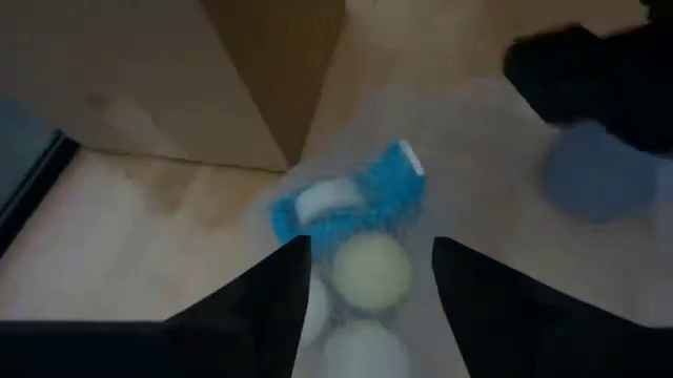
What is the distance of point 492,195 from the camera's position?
0.291 meters

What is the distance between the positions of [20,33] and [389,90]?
11.69 inches

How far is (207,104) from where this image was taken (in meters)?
0.249

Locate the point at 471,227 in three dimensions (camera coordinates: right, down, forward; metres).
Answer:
(0.110, 0.029, 0.282)

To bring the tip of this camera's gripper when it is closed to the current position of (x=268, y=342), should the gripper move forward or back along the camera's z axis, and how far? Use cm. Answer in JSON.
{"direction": "back", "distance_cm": 4.4}

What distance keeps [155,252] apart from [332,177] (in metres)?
0.180

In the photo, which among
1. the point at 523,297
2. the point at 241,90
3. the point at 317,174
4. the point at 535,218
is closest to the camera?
the point at 523,297

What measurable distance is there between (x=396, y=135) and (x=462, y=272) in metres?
0.261

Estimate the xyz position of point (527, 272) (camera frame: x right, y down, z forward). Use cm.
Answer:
(14.4, 6.2, 25.9)

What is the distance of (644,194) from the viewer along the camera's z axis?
27.2cm

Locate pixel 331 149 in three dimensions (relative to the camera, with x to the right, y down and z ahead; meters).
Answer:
(-0.007, -0.042, 0.337)

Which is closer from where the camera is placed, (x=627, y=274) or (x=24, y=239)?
(x=627, y=274)

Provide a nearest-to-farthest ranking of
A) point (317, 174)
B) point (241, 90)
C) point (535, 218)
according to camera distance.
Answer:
point (241, 90) < point (535, 218) < point (317, 174)

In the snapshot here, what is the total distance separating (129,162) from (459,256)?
389 millimetres

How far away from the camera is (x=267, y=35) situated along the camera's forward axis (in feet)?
0.778

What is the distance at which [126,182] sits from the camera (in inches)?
14.18

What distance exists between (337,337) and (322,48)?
0.277 meters

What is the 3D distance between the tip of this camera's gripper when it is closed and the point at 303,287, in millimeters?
27

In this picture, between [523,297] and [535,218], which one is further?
[535,218]

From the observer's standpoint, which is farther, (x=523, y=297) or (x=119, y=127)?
(x=119, y=127)

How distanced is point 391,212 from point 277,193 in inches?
4.73

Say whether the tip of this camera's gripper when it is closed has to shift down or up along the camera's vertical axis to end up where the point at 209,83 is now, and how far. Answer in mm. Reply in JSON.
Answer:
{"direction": "up", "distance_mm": 92}

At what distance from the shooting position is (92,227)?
34.0cm

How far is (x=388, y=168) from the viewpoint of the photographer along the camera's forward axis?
10.14 inches

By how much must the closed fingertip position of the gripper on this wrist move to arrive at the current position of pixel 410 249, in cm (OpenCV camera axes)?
(4.9, 2.8, 17.2)

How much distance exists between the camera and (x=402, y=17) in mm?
409

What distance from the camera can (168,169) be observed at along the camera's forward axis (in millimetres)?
359
